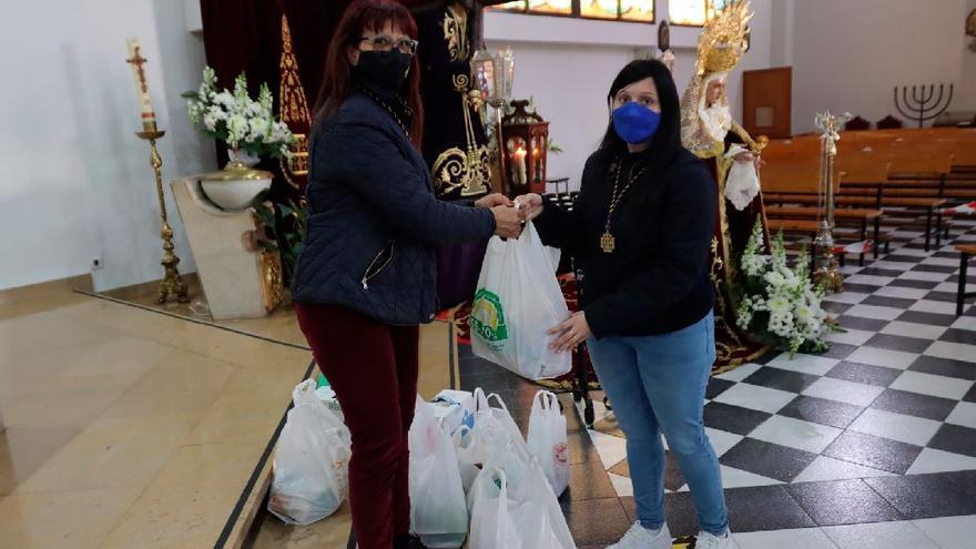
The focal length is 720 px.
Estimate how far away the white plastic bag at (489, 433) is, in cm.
216.8
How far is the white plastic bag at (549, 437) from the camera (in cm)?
233.6
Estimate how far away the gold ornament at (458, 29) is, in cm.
436.3
